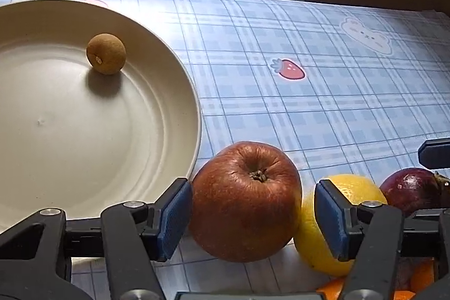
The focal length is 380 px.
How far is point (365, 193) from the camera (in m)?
0.20
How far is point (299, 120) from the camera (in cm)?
29.1
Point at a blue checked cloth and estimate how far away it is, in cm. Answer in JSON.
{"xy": [348, 88], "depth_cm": 33.7}
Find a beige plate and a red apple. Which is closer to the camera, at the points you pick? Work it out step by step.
Beige plate: pixel (62, 134), depth ≈ 21.1 cm
Red apple: pixel (246, 203), depth ≈ 16.9 cm
Depths: 16.9 < 21.1
Closer: red apple
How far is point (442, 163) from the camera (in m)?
0.20
